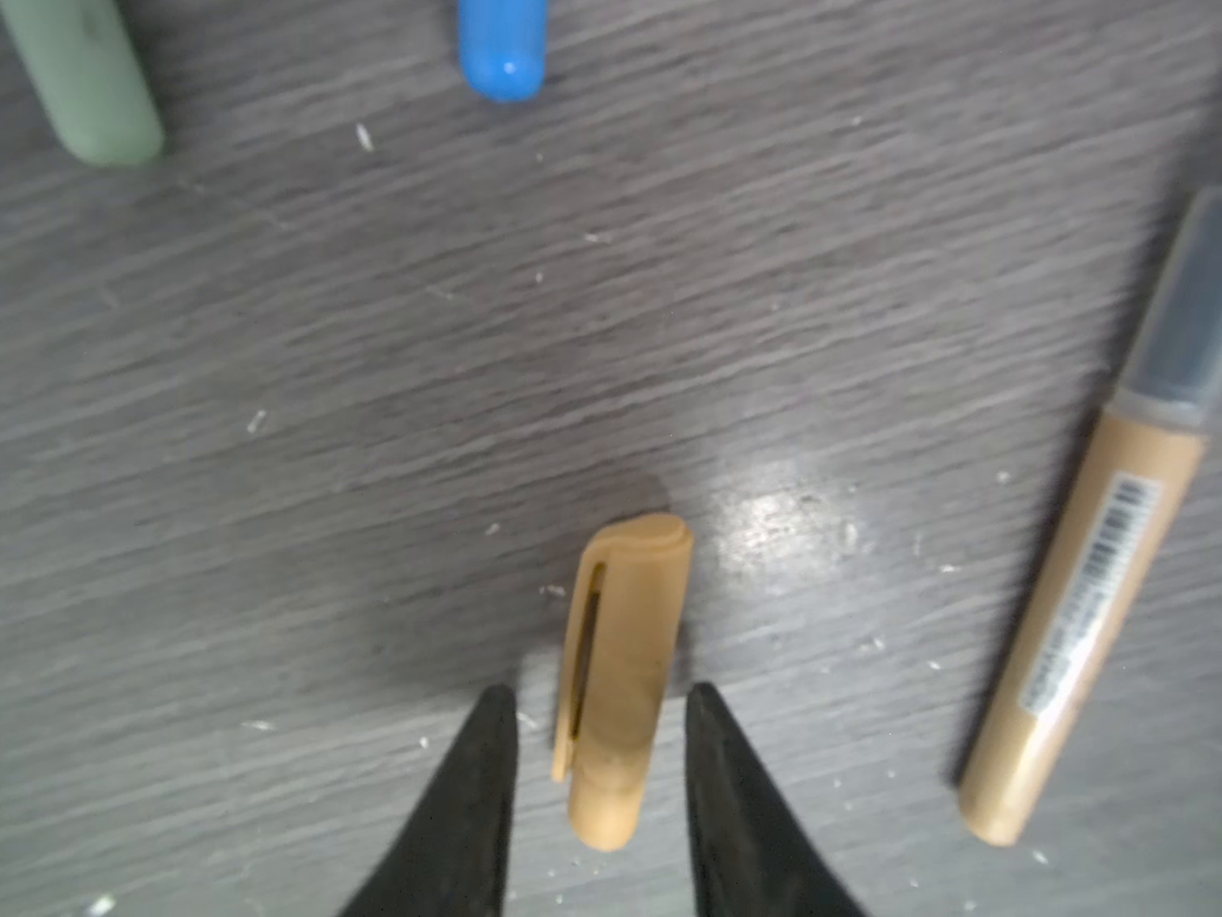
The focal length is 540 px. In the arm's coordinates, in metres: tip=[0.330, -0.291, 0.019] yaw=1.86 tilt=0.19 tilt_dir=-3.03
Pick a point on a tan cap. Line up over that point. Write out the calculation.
Tan cap: at (618, 684)
Where the gripper would land: (590, 723)
Gap right in the image ≈ 0.004 m
Gap up in the image ≈ 0.011 m
Image right, in the arm's axes = (cos(yaw), sin(yaw)) = (cos(1.86), sin(1.86)) = (-0.285, 0.958)
Image up, in the arm's axes = (-sin(yaw), cos(yaw)) = (-0.958, -0.285)
Move = gap right × image right + gap up × image up = 0.004 × (-0.285, 0.958) + 0.011 × (-0.958, -0.285) = (-0.012, 0.001) m
Target = tip + move = (0.330, -0.291) + (-0.012, 0.001) = (0.318, -0.290) m
Length of the move = √((-0.012)² + 0.001²) = 0.012 m
Lined up before the move (within 0.02 m)? 0.012 < 0.02, so yes
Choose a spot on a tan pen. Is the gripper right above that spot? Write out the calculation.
Tan pen: at (1086, 551)
Where the gripper would land: (590, 723)
Gap right in the image ≈ 0.080 m
Gap up in the image ≈ 0.030 m
Image right, in the arm's axes = (cos(yaw), sin(yaw)) = (cos(1.86), sin(1.86)) = (-0.285, 0.958)
Image up, in the arm's axes = (-sin(yaw), cos(yaw)) = (-0.958, -0.285)
Move = gap right × image right + gap up × image up = 0.080 × (-0.285, 0.958) + 0.030 × (-0.958, -0.285) = (-0.052, 0.068) m
Target = tip + move = (0.330, -0.291) + (-0.052, 0.068) = (0.278, -0.223) m
Length of the move = √((-0.052)² + 0.068²) = 0.086 m
Lined up (within 0.02 m)? 0.086 ≥ 0.02, so no
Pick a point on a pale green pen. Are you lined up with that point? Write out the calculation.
Pale green pen: at (75, 55)
Where the gripper would land: (590, 723)
Gap right in the image ≈ -0.059 m
Gap up in the image ≈ 0.094 m
Image right, in the arm's axes = (cos(yaw), sin(yaw)) = (cos(1.86), sin(1.86)) = (-0.285, 0.958)
Image up, in the arm's axes = (-sin(yaw), cos(yaw)) = (-0.958, -0.285)
Move = gap right × image right + gap up × image up = -0.059 × (-0.285, 0.958) + 0.094 × (-0.958, -0.285) = (-0.073, -0.083) m
Target = tip + move = (0.330, -0.291) + (-0.073, -0.083) = (0.257, -0.374) m
Length of the move = √((-0.073)² + (-0.083)²) = 0.111 m
Lined up (within 0.02 m)? 0.111 ≥ 0.02, so no
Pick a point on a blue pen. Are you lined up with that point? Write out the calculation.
Blue pen: at (503, 20)
Where the gripper would land: (590, 723)
Gap right in the image ≈ -0.010 m
Gap up in the image ≈ 0.098 m
Image right, in the arm's axes = (cos(yaw), sin(yaw)) = (cos(1.86), sin(1.86)) = (-0.285, 0.958)
Image up, in the arm's axes = (-sin(yaw), cos(yaw)) = (-0.958, -0.285)
Move = gap right × image right + gap up × image up = -0.010 × (-0.285, 0.958) + 0.098 × (-0.958, -0.285) = (-0.091, -0.038) m
Target = tip + move = (0.330, -0.291) + (-0.091, -0.038) = (0.239, -0.329) m
Length of the move = √((-0.091)² + (-0.038)²) = 0.099 m
Lined up (within 0.02 m)? 0.099 ≥ 0.02, so no
